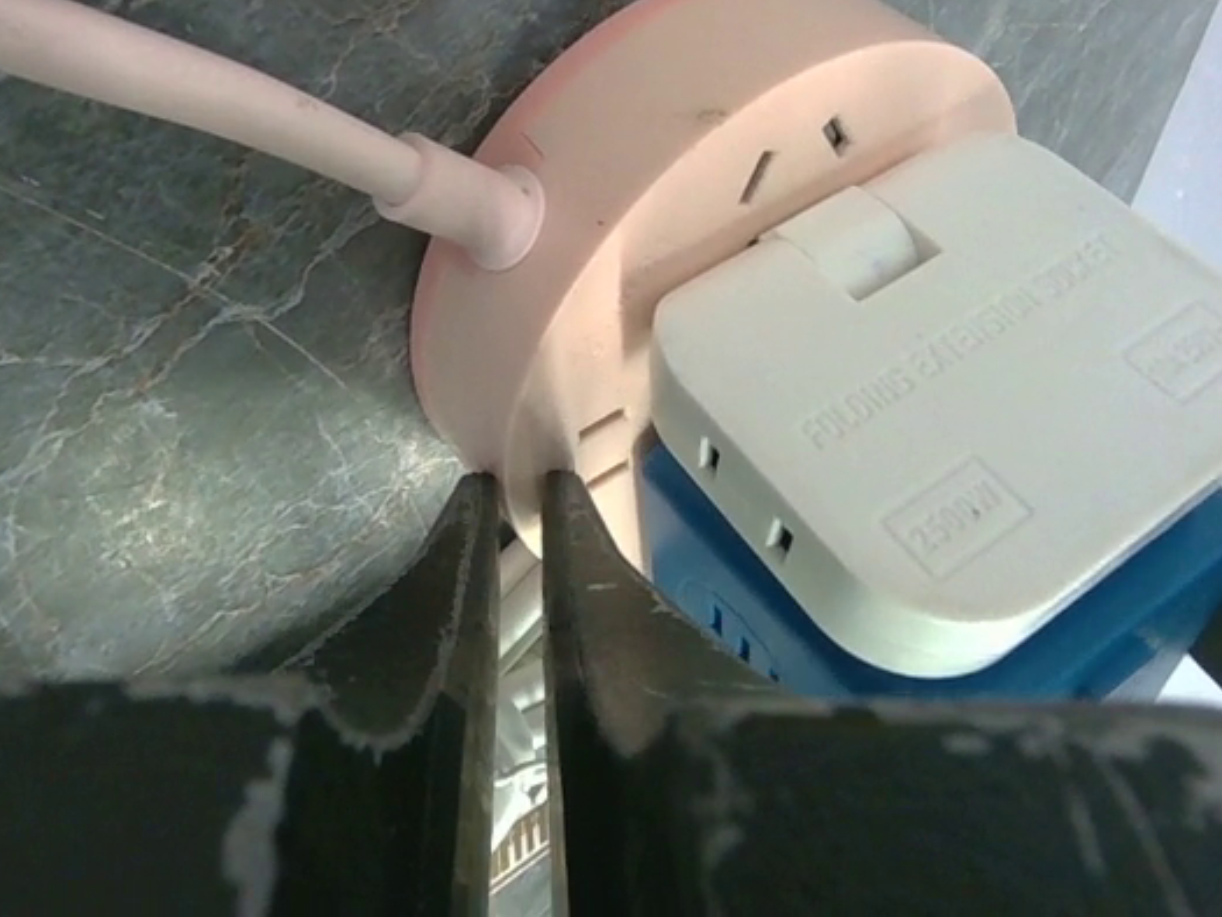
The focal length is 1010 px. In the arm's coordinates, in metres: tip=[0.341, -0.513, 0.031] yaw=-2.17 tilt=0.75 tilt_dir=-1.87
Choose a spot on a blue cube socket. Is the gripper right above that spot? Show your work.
Blue cube socket: pixel (1106, 650)
Spot straight below the gripper: (419, 408)
Offset right in the image: about 0.032 m
Offset up in the image: about 0.005 m, after correcting for the viewing angle (in raw pixels, the point is below the landing spot)
Image right, in the arm's axes = (cos(yaw), sin(yaw)) = (cos(-2.17), sin(-2.17)) = (-0.564, -0.826)
Image up, in the arm's axes = (-sin(yaw), cos(yaw)) = (0.826, -0.564)
Move = offset right * image right + offset up * image up = 0.032 * (-0.564, -0.826) + 0.005 * (0.826, -0.564) = (-0.014, -0.029) m
Target = tip + move = (0.341, -0.513) + (-0.014, -0.029) = (0.327, -0.542) m
Distance to move = sqrt((-0.014)^2 + (-0.029)^2) = 0.032 m
Lined up (within 0.02 m)? 0.032 >= 0.02, so no
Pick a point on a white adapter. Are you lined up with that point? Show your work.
White adapter: pixel (969, 380)
Spot straight below the gripper: (419, 408)
Offset right in the image: about 0.032 m
Offset up in the image: about 0.031 m
Image right, in the arm's axes = (cos(yaw), sin(yaw)) = (cos(-2.17), sin(-2.17)) = (-0.564, -0.826)
Image up, in the arm's axes = (-sin(yaw), cos(yaw)) = (0.826, -0.564)
Move = offset right * image right + offset up * image up = 0.032 * (-0.564, -0.826) + 0.031 * (0.826, -0.564) = (0.008, -0.044) m
Target = tip + move = (0.341, -0.513) + (0.008, -0.044) = (0.349, -0.557) m
Distance to move = sqrt(0.008^2 + (-0.044)^2) = 0.045 m
Lined up (within 0.02 m)? 0.045 >= 0.02, so no
